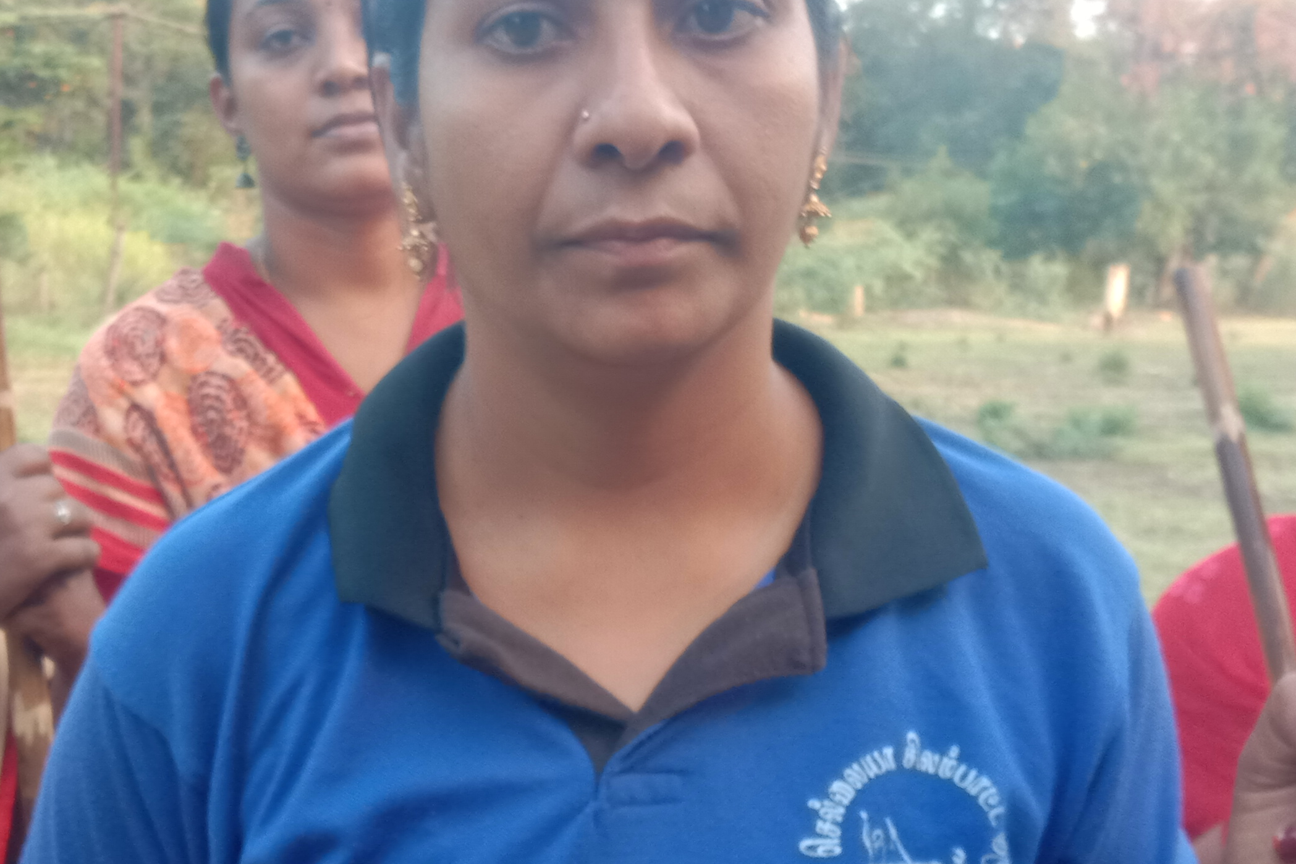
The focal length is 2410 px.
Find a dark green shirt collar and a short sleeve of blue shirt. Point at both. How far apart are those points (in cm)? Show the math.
Dark green shirt collar: pixel (846, 518), depth ≈ 83.9 cm
Short sleeve of blue shirt: pixel (1109, 824), depth ≈ 84.2 cm
Gap in the image plane ≈ 14.1 cm
Depth gap = 84.2 − 83.9 = 0.3 cm
Straight-line distance = √(gap in the image plane² + depth gap²) = √(14.1² + 0.3²) = 14.1 cm
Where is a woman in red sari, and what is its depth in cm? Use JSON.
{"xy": [255, 302], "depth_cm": 141.4}
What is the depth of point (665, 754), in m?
0.808
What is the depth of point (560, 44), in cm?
82.4
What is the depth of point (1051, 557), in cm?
84.8
